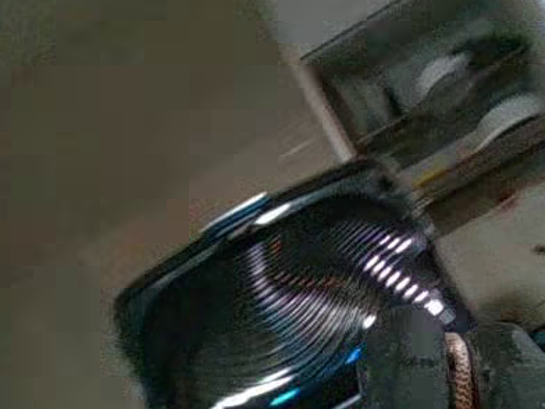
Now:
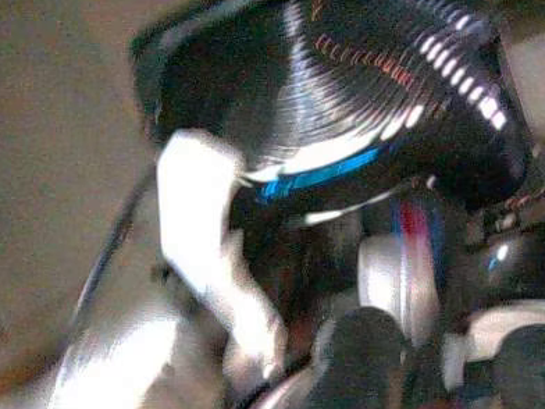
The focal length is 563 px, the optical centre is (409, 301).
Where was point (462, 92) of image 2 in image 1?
[408, 298]
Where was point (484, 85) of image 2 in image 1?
[427, 290]
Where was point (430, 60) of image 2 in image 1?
[374, 276]
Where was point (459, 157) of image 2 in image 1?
hidden
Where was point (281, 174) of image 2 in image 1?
[256, 398]
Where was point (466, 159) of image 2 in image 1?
hidden
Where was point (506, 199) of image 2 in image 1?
hidden
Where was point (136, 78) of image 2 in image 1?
[121, 330]
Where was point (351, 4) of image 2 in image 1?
[301, 242]
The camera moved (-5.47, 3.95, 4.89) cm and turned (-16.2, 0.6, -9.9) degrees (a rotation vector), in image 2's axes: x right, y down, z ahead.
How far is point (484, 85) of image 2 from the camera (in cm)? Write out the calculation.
In image 1: (427, 290)
Lens distortion: small
With the camera's turn undone = (427, 290) rotated by (16.2, -0.6, 9.9) degrees = (438, 129)
Parallax in x = 438 − 484 = -46 px
Pixels from centre = 438 − 409 = 29 px
Depth = (focal length × move right − pixels from centre × move ahead) ÷ parallax = (563 × (-5.47) − 29 × 4.89) ÷ (-46) = (-3079.61 − 141.81) ÷ (-46) = -3221.42 ÷ (-46) = 70.0 cm
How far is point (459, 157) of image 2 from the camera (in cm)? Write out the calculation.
In image 1: hidden, so can't triangulate
Estimated depth ≈ 66.6 cm
